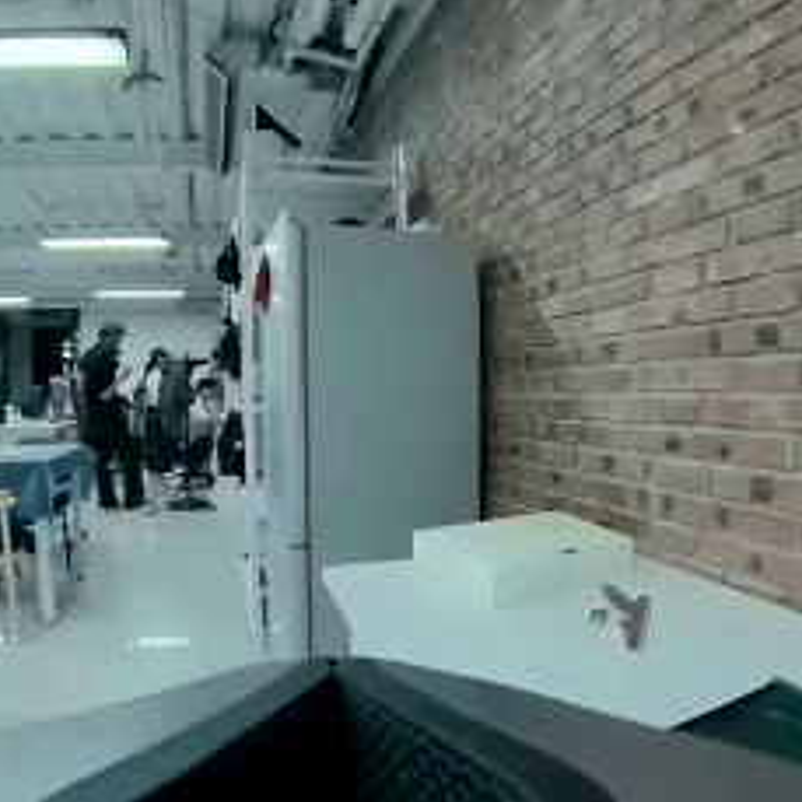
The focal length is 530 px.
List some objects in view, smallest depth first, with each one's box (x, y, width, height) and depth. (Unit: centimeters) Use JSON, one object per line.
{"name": "white box", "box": [413, 511, 221, 98], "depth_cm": 76.9}
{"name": "white refrigerator", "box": [242, 214, 238, 444], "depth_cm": 134.0}

